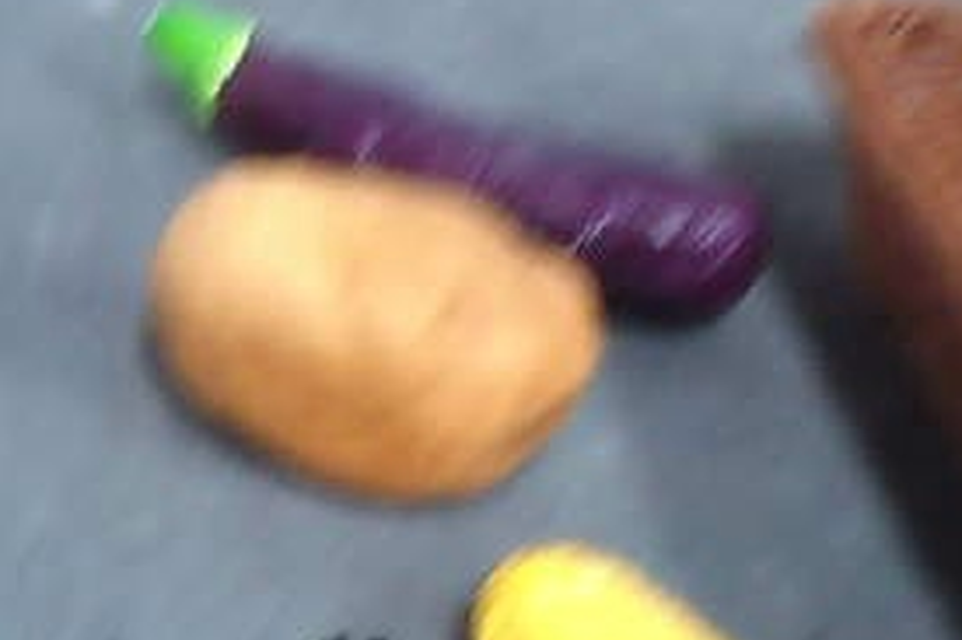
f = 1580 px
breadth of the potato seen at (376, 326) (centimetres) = 8.8
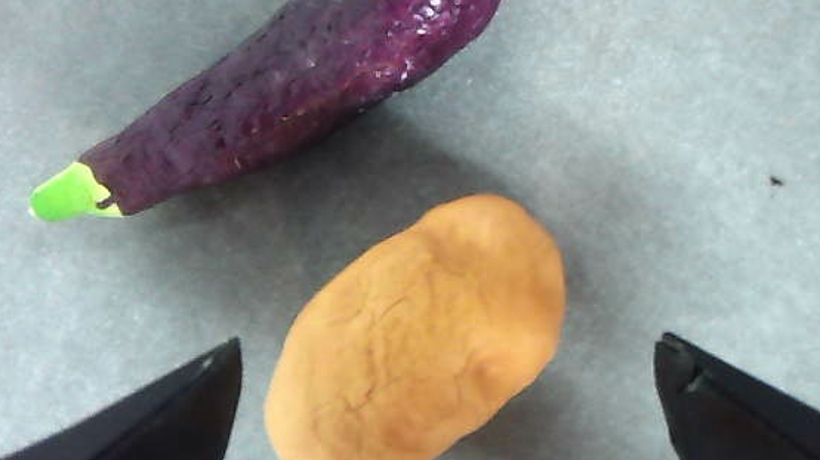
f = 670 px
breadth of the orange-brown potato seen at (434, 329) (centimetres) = 5.3
